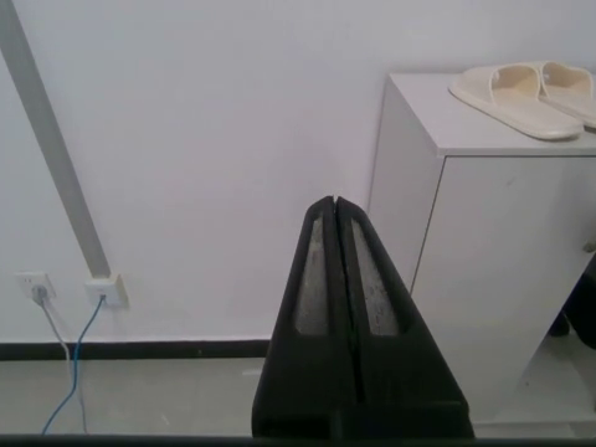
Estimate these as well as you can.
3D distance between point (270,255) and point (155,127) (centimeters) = 28.9
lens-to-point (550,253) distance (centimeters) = 46.7
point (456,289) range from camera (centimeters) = 48.9
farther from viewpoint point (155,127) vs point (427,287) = point (155,127)
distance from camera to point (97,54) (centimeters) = 52.4
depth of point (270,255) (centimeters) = 73.3
